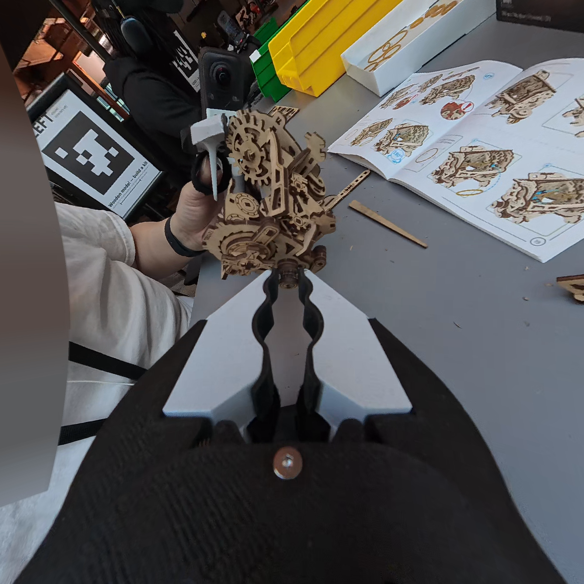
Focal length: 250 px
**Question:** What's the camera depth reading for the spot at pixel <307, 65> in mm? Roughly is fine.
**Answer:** About 451 mm

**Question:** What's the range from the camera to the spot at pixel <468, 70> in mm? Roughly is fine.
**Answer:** About 245 mm

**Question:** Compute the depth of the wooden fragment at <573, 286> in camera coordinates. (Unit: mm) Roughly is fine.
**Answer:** About 119 mm

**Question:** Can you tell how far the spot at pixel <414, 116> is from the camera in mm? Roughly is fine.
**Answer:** About 253 mm

